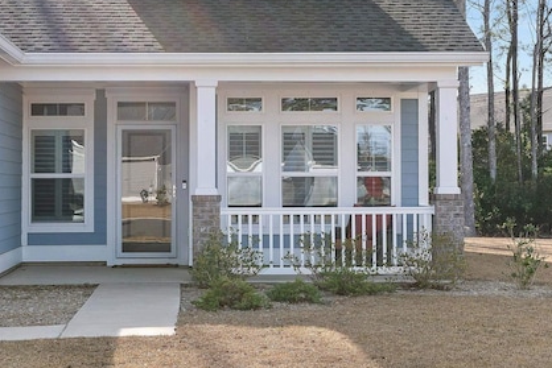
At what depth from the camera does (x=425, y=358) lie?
561 centimetres

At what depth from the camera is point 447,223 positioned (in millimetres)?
9346

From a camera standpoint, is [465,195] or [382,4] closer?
[382,4]

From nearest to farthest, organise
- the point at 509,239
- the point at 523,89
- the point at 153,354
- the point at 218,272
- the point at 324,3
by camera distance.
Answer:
the point at 153,354 → the point at 218,272 → the point at 324,3 → the point at 509,239 → the point at 523,89

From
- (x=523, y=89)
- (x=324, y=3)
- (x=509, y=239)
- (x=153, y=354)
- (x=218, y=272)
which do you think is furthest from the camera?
(x=523, y=89)

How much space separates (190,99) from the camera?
1027cm

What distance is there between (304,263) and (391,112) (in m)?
2.84

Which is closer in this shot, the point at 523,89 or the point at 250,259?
the point at 250,259

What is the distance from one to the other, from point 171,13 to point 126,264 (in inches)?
143

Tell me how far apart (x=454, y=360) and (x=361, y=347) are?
76cm

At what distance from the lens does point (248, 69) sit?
9.33 metres

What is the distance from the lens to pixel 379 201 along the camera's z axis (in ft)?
35.6

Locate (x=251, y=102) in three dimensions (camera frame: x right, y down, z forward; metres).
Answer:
(-0.35, -1.17, 10.70)

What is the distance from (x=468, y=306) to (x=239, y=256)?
8.89 ft

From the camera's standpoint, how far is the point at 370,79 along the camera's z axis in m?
9.51

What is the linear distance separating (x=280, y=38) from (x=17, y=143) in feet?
13.2

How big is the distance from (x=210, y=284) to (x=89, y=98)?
12.7 ft

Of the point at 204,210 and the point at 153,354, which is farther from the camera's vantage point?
the point at 204,210

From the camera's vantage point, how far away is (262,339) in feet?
20.3

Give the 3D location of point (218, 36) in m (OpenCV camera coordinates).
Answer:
(-0.74, -1.91, 9.64)

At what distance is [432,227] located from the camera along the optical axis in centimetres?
951

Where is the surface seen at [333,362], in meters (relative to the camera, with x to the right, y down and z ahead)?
(0.42, 1.31, 5.48)

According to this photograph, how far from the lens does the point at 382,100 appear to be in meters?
10.8
